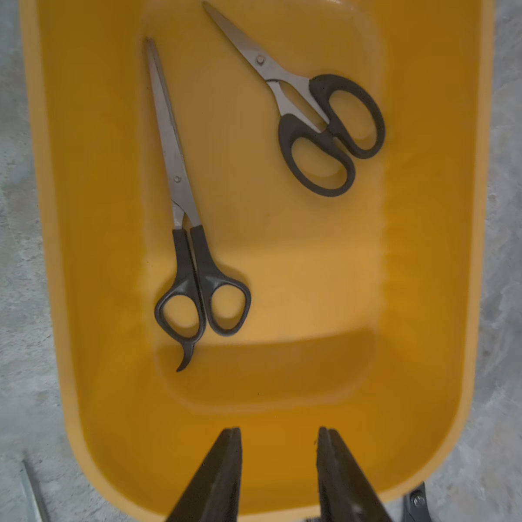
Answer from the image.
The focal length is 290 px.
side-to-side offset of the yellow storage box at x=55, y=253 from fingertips left 8 cm
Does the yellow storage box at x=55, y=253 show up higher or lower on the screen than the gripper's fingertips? higher
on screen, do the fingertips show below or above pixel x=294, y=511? above
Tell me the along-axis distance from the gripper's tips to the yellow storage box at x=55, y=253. 3 cm
